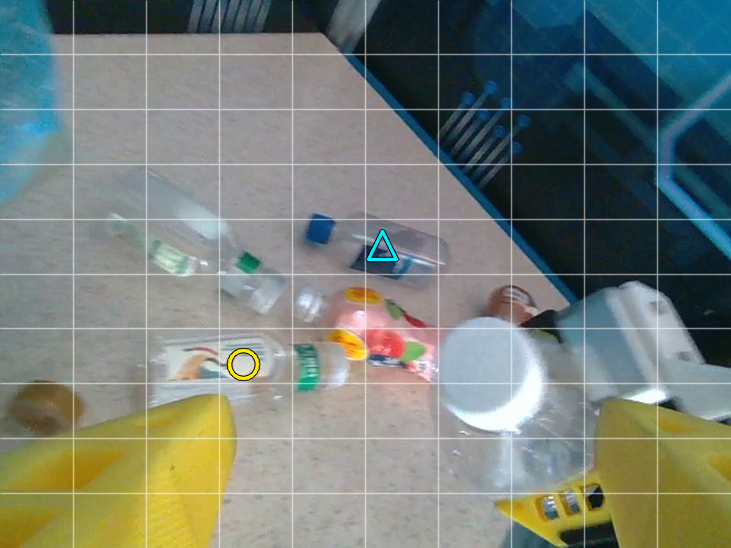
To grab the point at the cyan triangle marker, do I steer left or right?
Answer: left
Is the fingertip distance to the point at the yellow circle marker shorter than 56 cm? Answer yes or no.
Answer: Yes.
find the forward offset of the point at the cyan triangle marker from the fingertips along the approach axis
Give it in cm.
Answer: 40.7
